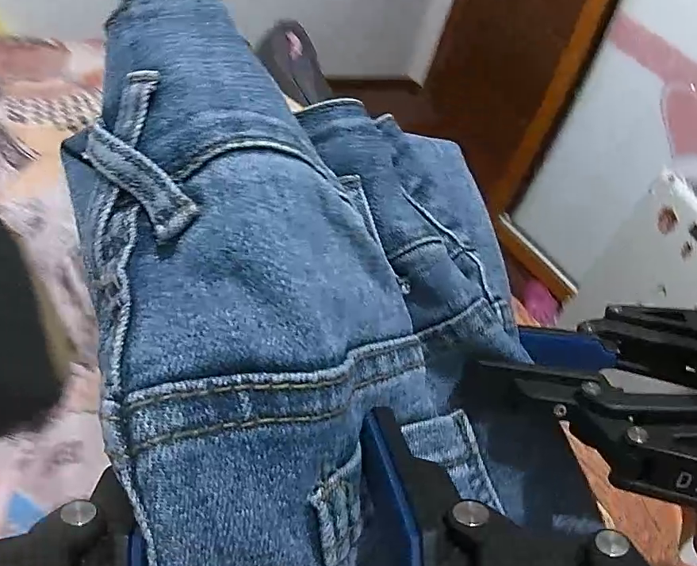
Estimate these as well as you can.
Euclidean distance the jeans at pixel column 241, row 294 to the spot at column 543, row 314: 1384 millimetres
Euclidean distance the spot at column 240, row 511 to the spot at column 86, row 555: 30 millimetres
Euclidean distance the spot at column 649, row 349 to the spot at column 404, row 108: 2168 millimetres
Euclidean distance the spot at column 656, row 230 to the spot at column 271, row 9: 1472 millimetres
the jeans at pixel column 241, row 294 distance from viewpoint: 97 millimetres
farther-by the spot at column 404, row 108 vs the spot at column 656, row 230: 1316 millimetres
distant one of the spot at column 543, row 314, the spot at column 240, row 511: The spot at column 543, row 314
